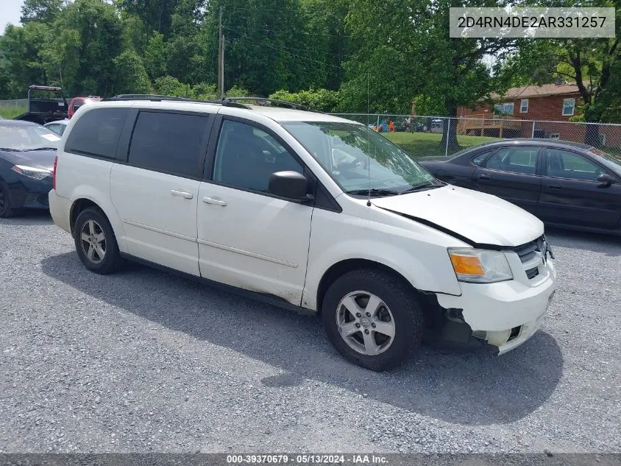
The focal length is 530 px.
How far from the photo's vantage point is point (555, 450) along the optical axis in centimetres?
301

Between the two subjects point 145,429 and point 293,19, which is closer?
point 145,429

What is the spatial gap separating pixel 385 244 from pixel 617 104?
27800 millimetres

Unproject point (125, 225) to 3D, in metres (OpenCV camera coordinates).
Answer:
(-1.85, -0.07, 5.25)

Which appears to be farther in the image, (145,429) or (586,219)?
(586,219)

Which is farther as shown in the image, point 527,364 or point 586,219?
point 586,219

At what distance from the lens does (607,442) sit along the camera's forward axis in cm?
310

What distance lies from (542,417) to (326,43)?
173 ft

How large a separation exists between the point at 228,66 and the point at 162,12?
73.8 ft

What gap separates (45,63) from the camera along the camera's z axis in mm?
47236

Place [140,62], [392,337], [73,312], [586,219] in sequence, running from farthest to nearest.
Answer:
[140,62]
[586,219]
[73,312]
[392,337]

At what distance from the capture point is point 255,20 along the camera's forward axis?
4963 cm

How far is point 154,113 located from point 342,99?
22689mm

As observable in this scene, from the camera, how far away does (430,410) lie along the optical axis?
133 inches

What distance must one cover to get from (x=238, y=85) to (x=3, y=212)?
44.0m

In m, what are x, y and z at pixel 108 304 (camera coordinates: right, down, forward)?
(-1.90, 0.67, 4.95)

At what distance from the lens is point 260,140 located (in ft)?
14.5

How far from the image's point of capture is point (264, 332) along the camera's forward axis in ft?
14.6

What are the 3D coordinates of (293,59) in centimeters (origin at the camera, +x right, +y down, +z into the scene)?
(-169, -1698, 5144)

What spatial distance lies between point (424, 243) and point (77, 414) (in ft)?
8.02

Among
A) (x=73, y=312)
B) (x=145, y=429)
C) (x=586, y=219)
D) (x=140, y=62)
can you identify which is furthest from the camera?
(x=140, y=62)

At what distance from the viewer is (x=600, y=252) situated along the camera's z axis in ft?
24.6

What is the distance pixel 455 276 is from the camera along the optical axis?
11.3 ft
